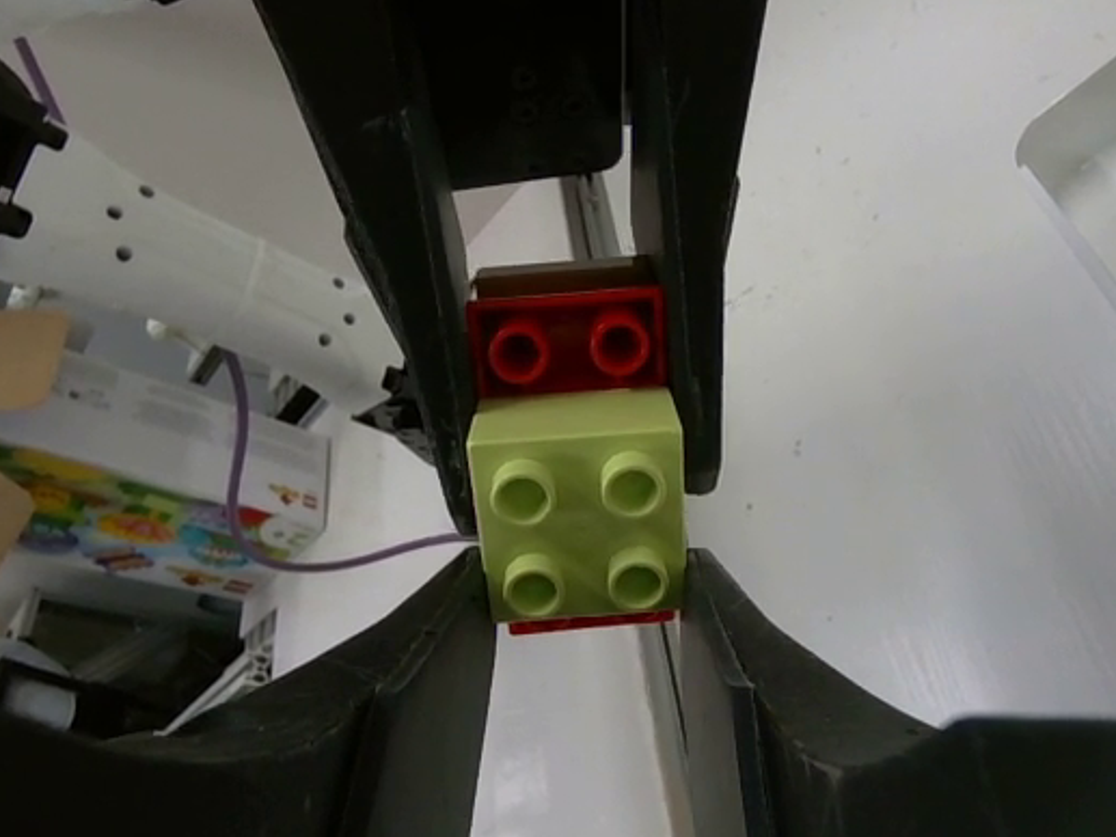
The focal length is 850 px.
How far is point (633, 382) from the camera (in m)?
0.140
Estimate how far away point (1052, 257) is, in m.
0.366
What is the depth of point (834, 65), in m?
0.518
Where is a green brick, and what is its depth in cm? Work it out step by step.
Pixel: (575, 471)
Edge pixels: (571, 393), (586, 615)
Apparent span = √((586 − 571)² + (615 − 393)²) = 223 px
Physical span ≈ 3.5 cm
Distance = focal length × physical span / apparent span = 850 × 3.5 / 223 = 13.3 cm
